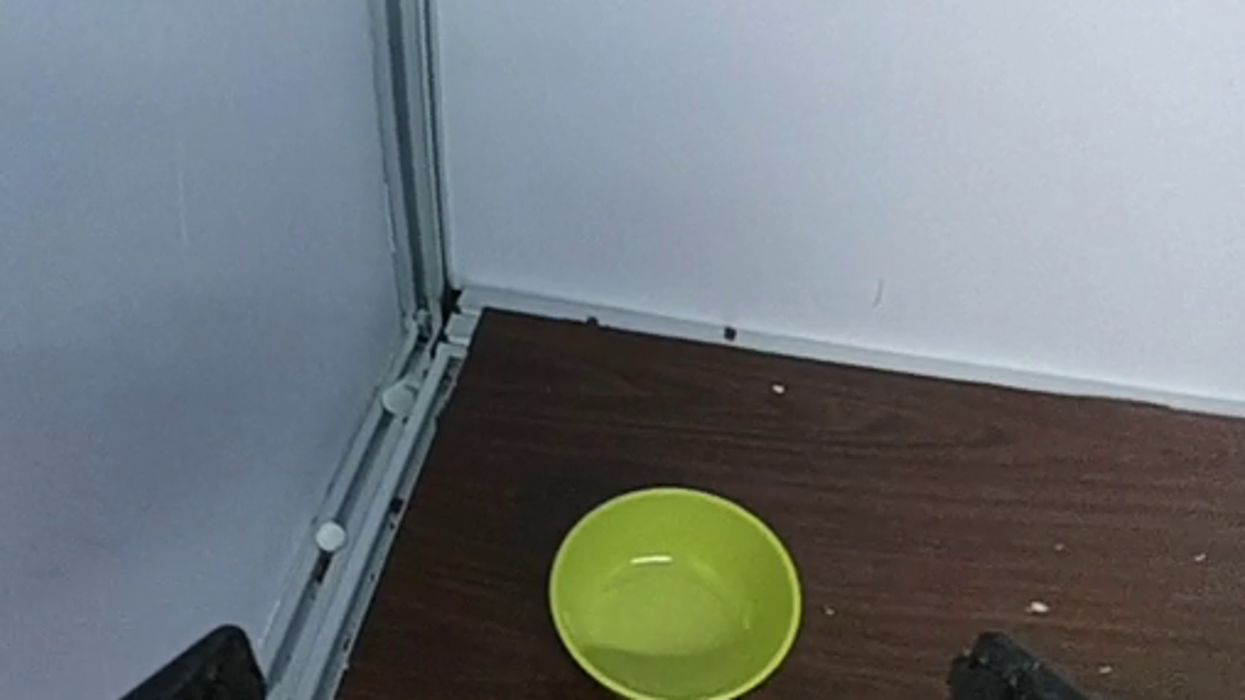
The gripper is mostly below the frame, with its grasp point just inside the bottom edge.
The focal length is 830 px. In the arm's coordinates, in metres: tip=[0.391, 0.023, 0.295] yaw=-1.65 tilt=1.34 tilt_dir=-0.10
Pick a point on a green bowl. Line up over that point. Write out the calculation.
Green bowl: at (674, 598)
Spot straight below the gripper: below the image
Error right in the image ≈ 0.051 m
Error up in the image ≈ 0.159 m
Image right, in the arm's axes = (cos(yaw), sin(yaw)) = (cos(-1.65), sin(-1.65)) = (-0.079, -0.997)
Image up, in the arm's axes = (-sin(yaw), cos(yaw)) = (0.997, -0.079)
Move = error right × image right + error up × image up = 0.051 × (-0.079, -0.997) + 0.159 × (0.997, -0.079) = (0.154, -0.063) m
New position = tip + move = (0.391, 0.023) + (0.154, -0.063) = (0.545, -0.040) m
Length of the move = √(0.154² + (-0.063)²) = 0.166 m
Lined up already (within 0.02 m)? 0.166 ≥ 0.02, so no
